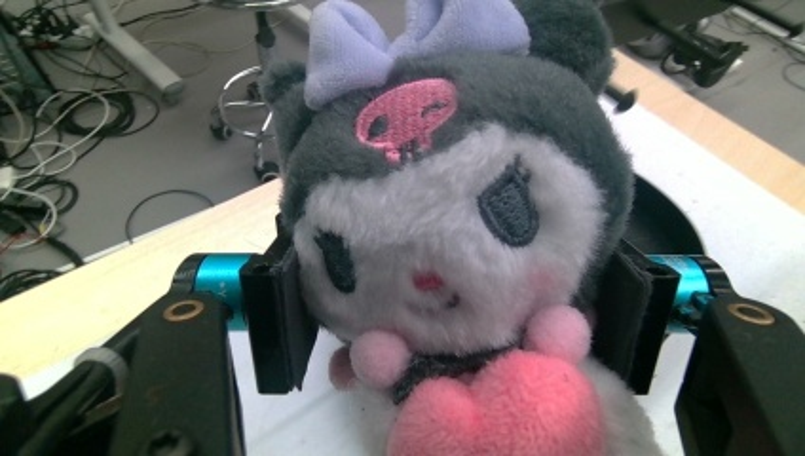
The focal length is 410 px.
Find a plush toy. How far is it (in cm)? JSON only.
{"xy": [456, 170], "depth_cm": 6.8}
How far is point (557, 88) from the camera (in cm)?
6.9
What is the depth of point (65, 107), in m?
1.19
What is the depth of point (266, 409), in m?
0.24
